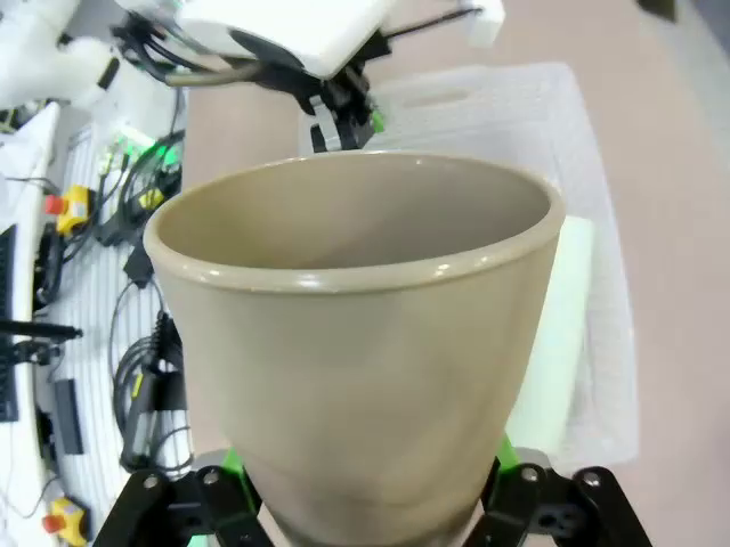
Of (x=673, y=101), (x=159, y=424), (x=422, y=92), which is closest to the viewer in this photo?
(x=422, y=92)

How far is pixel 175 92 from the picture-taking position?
2.132 feet

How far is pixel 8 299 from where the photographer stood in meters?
0.656

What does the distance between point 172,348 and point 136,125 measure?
0.380m

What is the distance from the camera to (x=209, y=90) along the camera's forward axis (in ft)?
1.528

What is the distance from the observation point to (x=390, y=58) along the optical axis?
400mm

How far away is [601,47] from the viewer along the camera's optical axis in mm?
339

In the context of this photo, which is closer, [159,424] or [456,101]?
[456,101]

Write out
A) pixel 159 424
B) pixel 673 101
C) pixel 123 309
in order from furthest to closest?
pixel 123 309, pixel 159 424, pixel 673 101

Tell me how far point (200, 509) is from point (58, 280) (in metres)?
0.798

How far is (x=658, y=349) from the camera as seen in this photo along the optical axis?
0.936ft

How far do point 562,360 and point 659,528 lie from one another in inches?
8.54

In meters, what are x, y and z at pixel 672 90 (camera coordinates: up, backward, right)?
(0.206, -0.309, 0.316)

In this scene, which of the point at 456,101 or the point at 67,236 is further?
the point at 67,236

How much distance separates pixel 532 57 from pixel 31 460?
1045 mm

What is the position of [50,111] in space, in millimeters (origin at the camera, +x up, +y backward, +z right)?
(448, -754, -795)

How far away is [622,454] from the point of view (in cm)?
27.9

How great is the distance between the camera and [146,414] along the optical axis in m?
0.528

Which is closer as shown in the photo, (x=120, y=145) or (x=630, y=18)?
(x=630, y=18)

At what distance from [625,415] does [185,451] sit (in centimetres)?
57.4

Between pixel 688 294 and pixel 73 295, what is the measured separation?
37.10 inches

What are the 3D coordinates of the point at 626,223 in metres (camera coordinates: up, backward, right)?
(0.057, -0.310, 0.227)

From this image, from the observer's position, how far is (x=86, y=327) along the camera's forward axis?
0.650 metres
